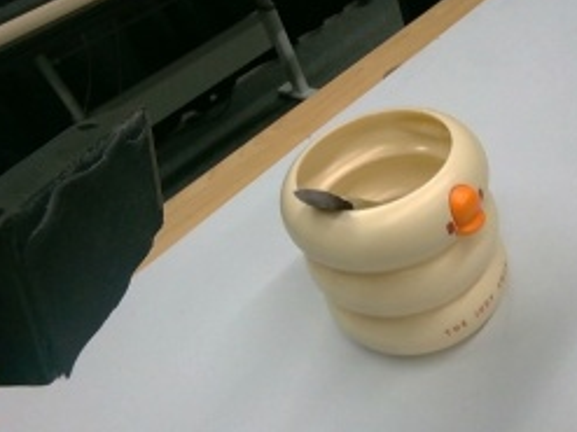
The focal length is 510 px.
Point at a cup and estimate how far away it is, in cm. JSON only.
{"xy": [398, 227], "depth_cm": 21.0}
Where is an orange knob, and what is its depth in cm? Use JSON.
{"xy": [466, 208], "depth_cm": 21.2}
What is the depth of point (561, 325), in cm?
25.2
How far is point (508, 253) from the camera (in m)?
0.300
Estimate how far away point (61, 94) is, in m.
1.434
